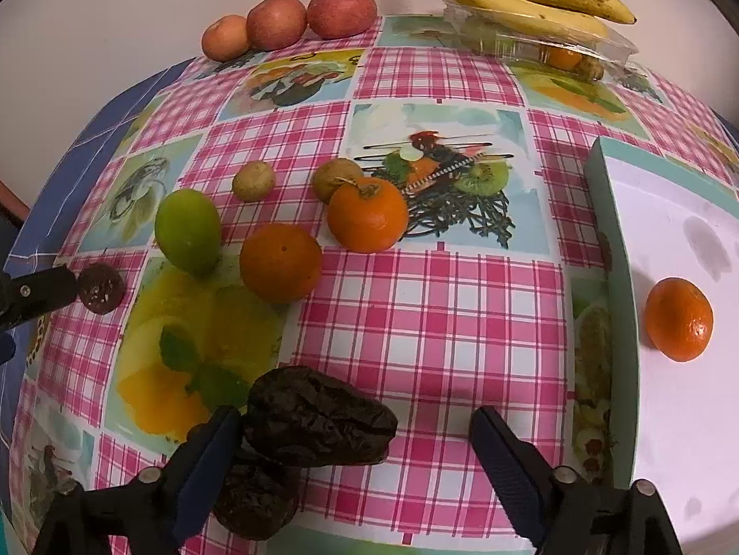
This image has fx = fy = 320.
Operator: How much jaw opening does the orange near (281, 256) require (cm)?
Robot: 3.6 centimeters
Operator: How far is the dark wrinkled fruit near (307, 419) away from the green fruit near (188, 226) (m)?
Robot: 0.114 meters
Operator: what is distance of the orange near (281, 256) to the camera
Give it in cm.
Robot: 12.5 centimeters
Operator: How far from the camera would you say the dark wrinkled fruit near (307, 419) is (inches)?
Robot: 4.0 inches
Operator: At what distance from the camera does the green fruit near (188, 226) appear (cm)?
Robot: 14.2 centimeters
